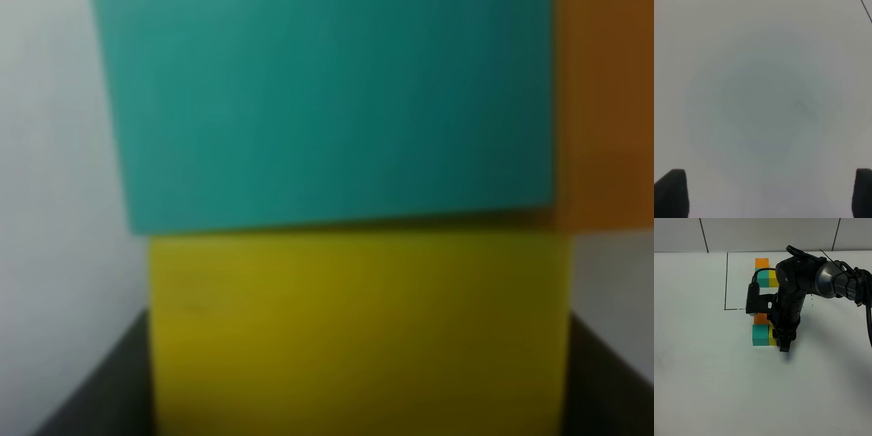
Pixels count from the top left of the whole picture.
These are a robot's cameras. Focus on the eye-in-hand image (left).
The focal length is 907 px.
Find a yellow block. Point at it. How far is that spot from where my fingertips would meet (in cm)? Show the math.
Where the fingertips would meet: pixel (339, 353), depth ≈ 12.0 cm
Yellow block: pixel (360, 349), depth ≈ 9.5 cm
Ahead = object depth - fingertip depth = 9.5 - 12.0 = -2.5 cm
Right of the fingertips ≈ 0.1 cm
Down from the fingertips ≈ -0.7 cm
Distance = √(ahead² + right² + down²) = √((-2.5)² + 0.1² + (-0.7)²) = 2.6 cm
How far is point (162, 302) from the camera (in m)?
0.09
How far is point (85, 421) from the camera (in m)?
0.09
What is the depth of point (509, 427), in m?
0.10
